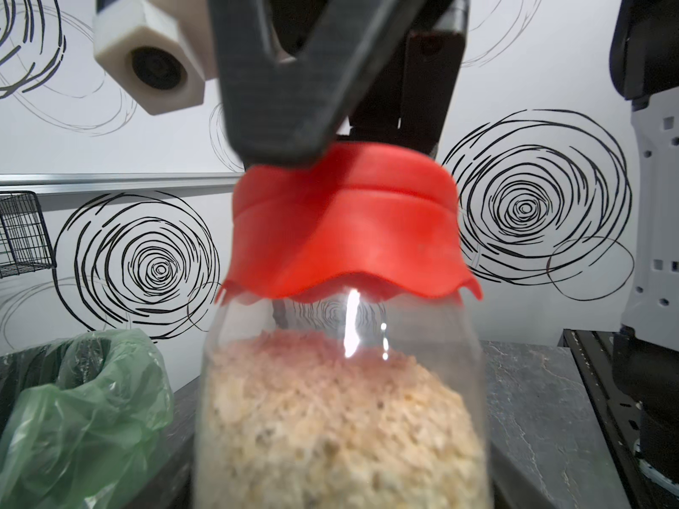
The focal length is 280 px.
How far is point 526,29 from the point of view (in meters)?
0.508

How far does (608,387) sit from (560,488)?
1.667 ft

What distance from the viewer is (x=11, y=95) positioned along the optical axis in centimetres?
43.7

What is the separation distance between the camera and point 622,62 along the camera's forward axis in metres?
0.242

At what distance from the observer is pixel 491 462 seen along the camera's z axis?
0.074 m

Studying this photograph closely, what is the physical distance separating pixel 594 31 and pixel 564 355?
504 millimetres

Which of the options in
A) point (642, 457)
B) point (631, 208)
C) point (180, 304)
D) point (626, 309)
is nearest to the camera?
point (626, 309)

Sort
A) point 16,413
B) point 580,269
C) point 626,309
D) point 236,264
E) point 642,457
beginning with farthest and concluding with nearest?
point 580,269
point 642,457
point 626,309
point 16,413
point 236,264

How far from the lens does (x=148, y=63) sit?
11.6 cm

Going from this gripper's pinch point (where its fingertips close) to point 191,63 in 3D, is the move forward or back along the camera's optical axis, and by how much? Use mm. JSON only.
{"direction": "forward", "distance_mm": 24}

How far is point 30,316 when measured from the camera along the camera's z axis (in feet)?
1.472

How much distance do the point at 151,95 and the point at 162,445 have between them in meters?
0.132

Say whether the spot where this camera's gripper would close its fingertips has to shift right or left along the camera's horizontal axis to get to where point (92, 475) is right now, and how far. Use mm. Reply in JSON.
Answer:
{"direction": "left", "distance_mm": 92}

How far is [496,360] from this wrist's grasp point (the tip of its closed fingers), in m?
0.529

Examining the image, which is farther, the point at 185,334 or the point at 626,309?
the point at 185,334

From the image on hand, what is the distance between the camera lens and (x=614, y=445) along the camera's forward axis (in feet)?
1.085

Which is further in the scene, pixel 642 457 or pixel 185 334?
pixel 185 334

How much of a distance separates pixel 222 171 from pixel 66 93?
12.77 inches

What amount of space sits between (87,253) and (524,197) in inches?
32.78

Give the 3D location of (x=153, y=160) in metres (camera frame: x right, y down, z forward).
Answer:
(-0.409, -0.192, 0.618)

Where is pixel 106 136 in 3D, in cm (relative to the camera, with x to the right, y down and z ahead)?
(-45.4, -21.5, 54.5)

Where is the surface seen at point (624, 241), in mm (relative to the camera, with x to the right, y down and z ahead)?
(499, -20, 509)

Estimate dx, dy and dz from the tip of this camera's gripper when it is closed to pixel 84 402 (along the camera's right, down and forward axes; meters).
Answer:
(-0.095, 0.002, 0.011)

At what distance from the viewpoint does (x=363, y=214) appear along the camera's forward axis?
0.061 meters

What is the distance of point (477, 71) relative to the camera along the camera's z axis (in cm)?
55.4

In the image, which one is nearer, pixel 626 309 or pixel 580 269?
pixel 626 309

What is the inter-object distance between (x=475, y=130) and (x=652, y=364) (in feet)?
1.500
